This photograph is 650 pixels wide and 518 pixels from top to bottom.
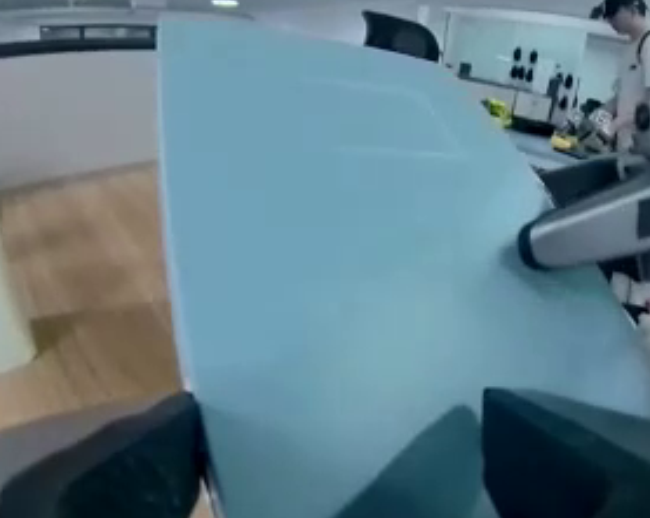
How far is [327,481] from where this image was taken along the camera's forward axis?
7.9cm

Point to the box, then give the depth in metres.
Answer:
(343, 259), 0.107 metres

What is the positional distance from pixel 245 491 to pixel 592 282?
5.97 inches

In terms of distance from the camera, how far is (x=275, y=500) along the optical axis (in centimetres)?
7.4

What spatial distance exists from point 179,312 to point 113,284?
0.302 m

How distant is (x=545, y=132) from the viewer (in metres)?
1.788

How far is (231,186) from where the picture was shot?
4.18 inches

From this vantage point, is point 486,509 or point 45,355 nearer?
point 486,509

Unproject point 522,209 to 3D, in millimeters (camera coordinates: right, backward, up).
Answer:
(84, -136, 20)

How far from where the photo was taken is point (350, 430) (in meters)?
0.087

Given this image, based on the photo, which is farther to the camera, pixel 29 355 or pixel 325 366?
pixel 29 355

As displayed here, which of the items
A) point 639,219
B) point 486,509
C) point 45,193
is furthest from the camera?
point 45,193

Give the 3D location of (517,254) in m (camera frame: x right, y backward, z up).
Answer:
(0.075, -0.128, 0.001)

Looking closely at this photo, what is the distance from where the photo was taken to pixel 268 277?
99mm

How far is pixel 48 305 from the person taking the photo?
0.961ft

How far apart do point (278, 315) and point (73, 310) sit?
0.297 meters

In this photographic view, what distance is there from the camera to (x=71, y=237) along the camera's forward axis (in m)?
0.405

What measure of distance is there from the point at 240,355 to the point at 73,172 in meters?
0.729
